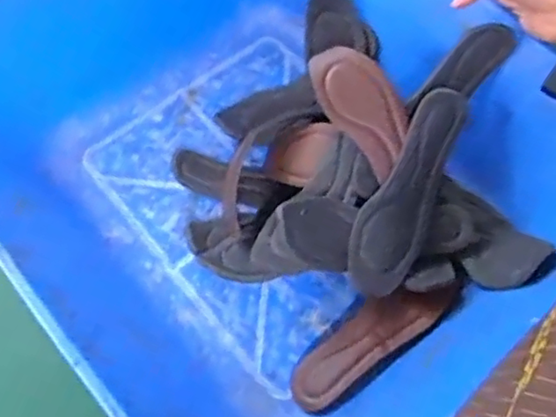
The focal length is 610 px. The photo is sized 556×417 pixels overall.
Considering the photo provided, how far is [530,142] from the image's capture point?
0.639 meters

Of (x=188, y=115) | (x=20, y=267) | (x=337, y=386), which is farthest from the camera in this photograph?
(x=188, y=115)

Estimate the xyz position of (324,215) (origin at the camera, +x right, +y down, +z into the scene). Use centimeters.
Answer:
(4.6, 0.7, 60.7)

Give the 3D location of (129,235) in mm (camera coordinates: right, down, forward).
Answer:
(-163, 30, 674)

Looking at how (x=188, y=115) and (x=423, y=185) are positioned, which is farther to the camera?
(x=188, y=115)

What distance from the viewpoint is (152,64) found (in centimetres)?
74.0

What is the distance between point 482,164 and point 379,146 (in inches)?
5.29

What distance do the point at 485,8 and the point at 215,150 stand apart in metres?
0.329

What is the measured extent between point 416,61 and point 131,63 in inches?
13.09

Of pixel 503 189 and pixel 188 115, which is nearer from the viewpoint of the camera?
pixel 503 189

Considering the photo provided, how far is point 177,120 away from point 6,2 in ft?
0.714

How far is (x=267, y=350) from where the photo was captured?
2.041 feet

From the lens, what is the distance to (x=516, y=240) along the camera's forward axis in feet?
1.965

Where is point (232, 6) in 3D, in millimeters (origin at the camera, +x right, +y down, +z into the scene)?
(-56, -250, 757)

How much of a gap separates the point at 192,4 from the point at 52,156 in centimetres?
24.5

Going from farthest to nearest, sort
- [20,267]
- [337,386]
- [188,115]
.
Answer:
[188,115] > [337,386] > [20,267]

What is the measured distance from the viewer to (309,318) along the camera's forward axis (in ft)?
2.085

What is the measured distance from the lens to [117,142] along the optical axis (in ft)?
2.370

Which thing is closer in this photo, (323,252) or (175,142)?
(323,252)

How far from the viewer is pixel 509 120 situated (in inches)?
25.38

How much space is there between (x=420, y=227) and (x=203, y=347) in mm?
248

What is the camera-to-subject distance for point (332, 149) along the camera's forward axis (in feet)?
2.146

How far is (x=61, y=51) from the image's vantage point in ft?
2.187
